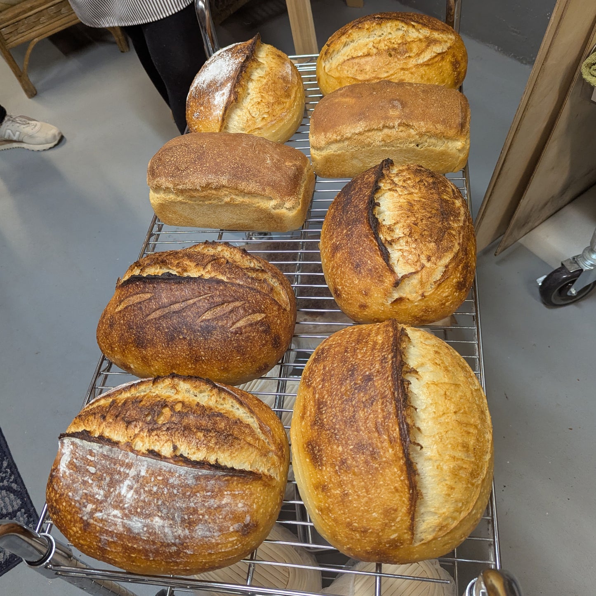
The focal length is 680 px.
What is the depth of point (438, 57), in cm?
98.5
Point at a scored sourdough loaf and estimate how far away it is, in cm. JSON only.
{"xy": [169, 477], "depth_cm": 66.3}
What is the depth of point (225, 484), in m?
0.668
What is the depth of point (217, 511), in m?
0.663
